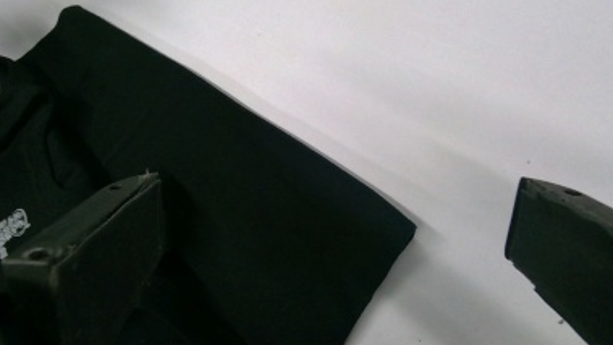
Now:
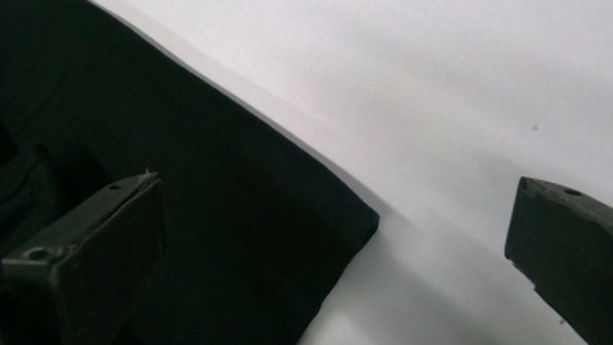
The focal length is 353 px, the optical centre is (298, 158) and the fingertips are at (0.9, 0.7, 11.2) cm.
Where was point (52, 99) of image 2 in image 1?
[138, 134]
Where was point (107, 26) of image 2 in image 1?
[182, 76]
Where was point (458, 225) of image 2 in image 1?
[475, 235]
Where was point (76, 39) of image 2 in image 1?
[156, 86]
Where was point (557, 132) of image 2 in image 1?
[545, 165]
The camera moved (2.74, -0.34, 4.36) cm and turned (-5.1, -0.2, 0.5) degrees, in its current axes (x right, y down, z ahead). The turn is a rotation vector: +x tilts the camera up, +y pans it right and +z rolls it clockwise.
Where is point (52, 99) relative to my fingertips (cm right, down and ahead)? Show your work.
Match in image 1: (138, 134)
Lens distortion: small
Corrected for the turn = (138, 134) rotated by (5.1, 0.2, -0.5) degrees = (138, 104)
Disparity in x = 138 - 52 = 86 px
Pixels from centre = 138 - 298 = -160 px
Depth = (focal length * move right - pixels from centre * move ahead) / disparity = (353 * 2.74 - (-160) * 4.36) / 86 = (967.22 - (-697.6)) / 86 = 1664.82 / 86 = 19.4 cm
Right of the camera: about -13.7 cm
Down from the camera: about -3.3 cm
Offset = (right, down, depth) - fingertips = (-13.7, -3.3, 19.4) - (0.9, 0.7, 11.2) = (-14.6, -4.0, 8.2) cm
Between the fingers? no
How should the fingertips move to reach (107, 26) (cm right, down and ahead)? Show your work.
Match in image 1: (182, 76)
Lens distortion: small
Corrected for the turn = (182, 76) rotated by (5.1, 0.2, -0.5) degrees = (180, 43)
Disparity in x = 180 - 107 = 73 px
Pixels from centre = 180 - 298 = -118 px
Depth = (focal length * move right - pixels from centre * move ahead) / disparity = (353 * 2.74 - (-118) * 4.36) / 73 = (967.22 - (-514.48)) / 73 = 1481.7 / 73 = 20.3 cm
Right of the camera: about -11.1 cm
Down from the camera: about -7.7 cm
Offset = (right, down, depth) - fingertips = (-11.1, -7.7, 20.3) - (0.9, 0.7, 11.2) = (-12.0, -8.4, 9.1) cm
Between the fingers? no
